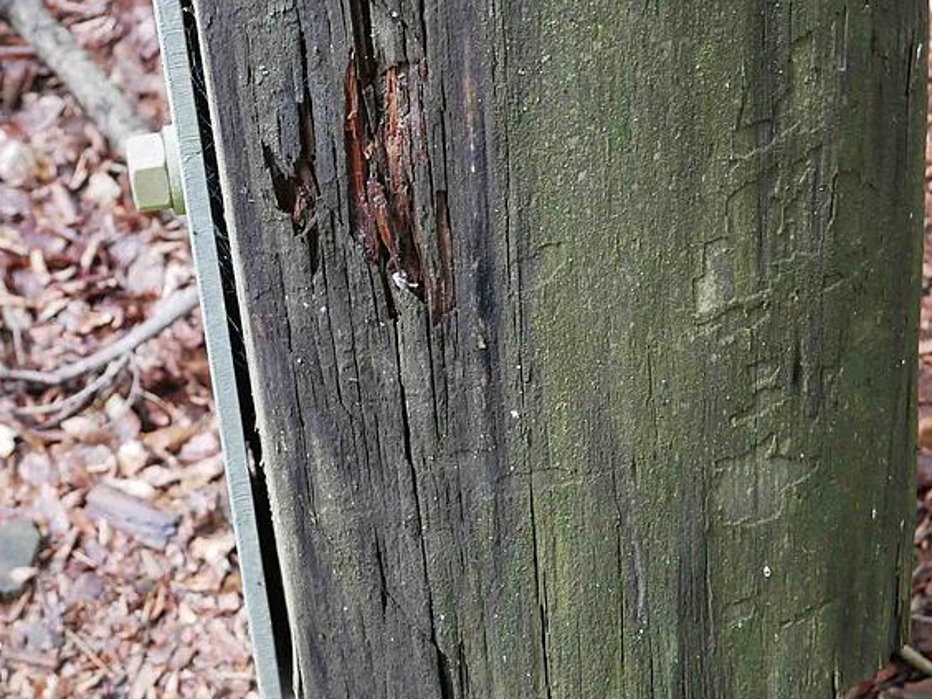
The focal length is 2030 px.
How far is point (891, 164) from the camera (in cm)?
60.6
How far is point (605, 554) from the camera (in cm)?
60.6
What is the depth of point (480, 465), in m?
0.598
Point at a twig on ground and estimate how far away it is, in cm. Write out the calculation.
Position in the image: (116, 346)
Edges: (10, 380), (197, 301)
Size in pixels = √((197 - 10)² + (380 - 301)²) = 203 px
True size ≈ 10.3 cm
Depth = focal length × true size / size in pixels = 2030 × 10.3 / 203 = 103.0 cm
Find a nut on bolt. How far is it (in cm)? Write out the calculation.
Position in the image: (156, 171)
Edges: (149, 133), (162, 209)
Size in pixels = √((162 - 149)² + (209 - 133)²) = 77 px
True size ≈ 2.4 cm
Depth = focal length × true size / size in pixels = 2030 × 2.4 / 77 = 63.3 cm
